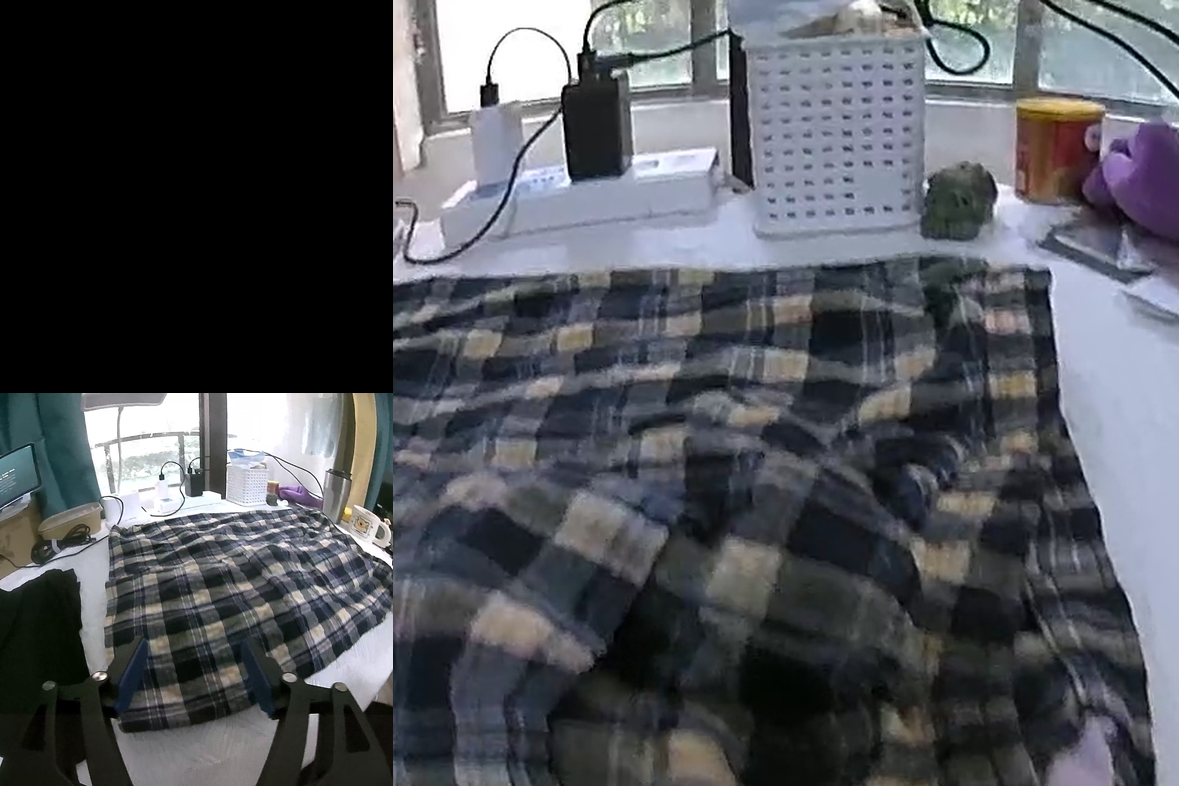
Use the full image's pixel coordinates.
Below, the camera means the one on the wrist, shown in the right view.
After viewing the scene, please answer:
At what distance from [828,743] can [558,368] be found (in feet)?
0.719

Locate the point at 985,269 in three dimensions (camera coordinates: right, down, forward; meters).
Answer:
(0.078, -0.051, 0.336)

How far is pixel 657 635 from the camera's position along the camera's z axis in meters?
0.193

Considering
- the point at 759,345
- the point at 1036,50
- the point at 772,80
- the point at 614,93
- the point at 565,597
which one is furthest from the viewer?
the point at 1036,50

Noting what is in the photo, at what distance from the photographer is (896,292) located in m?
0.346

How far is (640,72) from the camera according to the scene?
2029 mm

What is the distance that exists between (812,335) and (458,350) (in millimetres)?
162

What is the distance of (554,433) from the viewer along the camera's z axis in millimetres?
298

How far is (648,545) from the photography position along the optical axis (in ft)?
0.681

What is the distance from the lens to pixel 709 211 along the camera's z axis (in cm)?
54.0

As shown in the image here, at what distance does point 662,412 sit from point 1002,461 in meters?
0.115

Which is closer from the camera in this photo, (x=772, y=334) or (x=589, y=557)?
(x=589, y=557)

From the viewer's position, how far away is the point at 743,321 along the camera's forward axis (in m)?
0.349

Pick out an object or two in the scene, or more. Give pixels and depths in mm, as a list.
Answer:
- pants (510, 531): 206 mm
- white basket (836, 135): 455 mm

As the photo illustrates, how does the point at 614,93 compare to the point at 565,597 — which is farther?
the point at 614,93

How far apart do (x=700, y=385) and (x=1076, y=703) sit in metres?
0.180

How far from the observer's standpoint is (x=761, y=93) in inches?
17.55

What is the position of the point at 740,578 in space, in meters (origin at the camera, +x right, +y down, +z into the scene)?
(-0.011, 0.042, 0.196)
